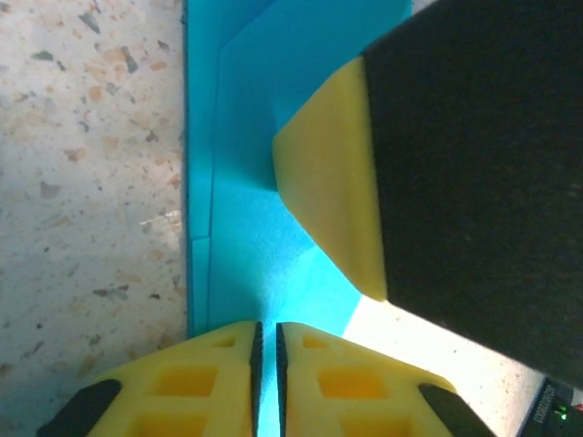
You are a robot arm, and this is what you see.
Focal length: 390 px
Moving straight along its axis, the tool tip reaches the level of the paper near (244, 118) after 2.1 cm.
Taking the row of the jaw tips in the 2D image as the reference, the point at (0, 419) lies below it.
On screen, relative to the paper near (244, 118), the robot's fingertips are lower.
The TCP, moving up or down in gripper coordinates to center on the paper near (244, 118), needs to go 4.8 cm up.
